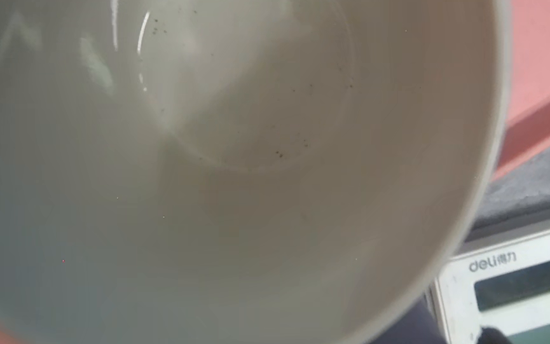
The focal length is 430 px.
Estimate the true distance between pixel column 495, row 179 and the point located at column 166, row 54. (Unit: m) Leave out the unit.
Answer:
0.121
Estimate how far from the lens pixel column 379, row 316 is. (Unit: m) Leave out the unit.
Answer:
0.064
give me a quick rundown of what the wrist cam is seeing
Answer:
The view is mostly the inside of a large, pale, round container with a smooth, slightly shiny surface and a few dark specks near the bottom. At the right edge there's a pinkish-red surface at the top and part of a white device with a dark display at the bottom.
Need depth of pixel column 393, row 329 from the camera. (Unit: m) Leave out the unit.
Answer:
0.078
What depth does the camera see the point located at column 166, row 54 at (m)? Leave out the unit.
Answer:
0.131
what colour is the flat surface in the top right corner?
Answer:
pinkish red
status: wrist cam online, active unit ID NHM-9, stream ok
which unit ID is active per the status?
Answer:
NHM-9
